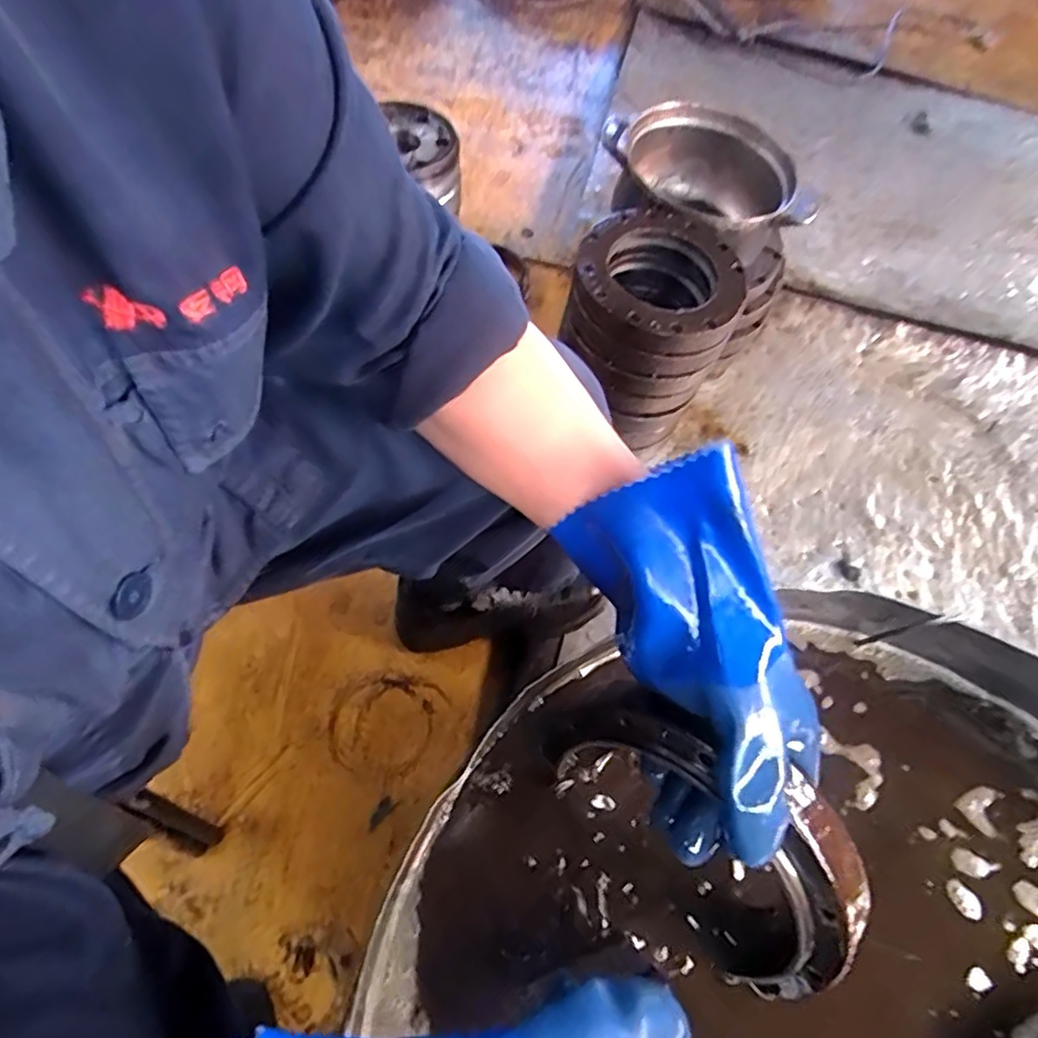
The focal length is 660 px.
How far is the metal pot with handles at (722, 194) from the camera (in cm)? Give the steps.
Opposite edges: (602, 128), (813, 219)
Physical size ≈ 32.2 cm
Apparent size = √((813 - 602)² + (219 - 128)²) = 230 px
Distance = focal length × physical size / apparent size = 660 × 32.2 / 230 = 92.4 cm
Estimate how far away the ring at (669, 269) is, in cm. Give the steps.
Opposite edges: (573, 277), (746, 277)
Physical size ≈ 20.4 cm
Apparent size = 746 - 573 = 173 px
Distance = focal length × physical size / apparent size = 660 × 20.4 / 173 = 77.8 cm
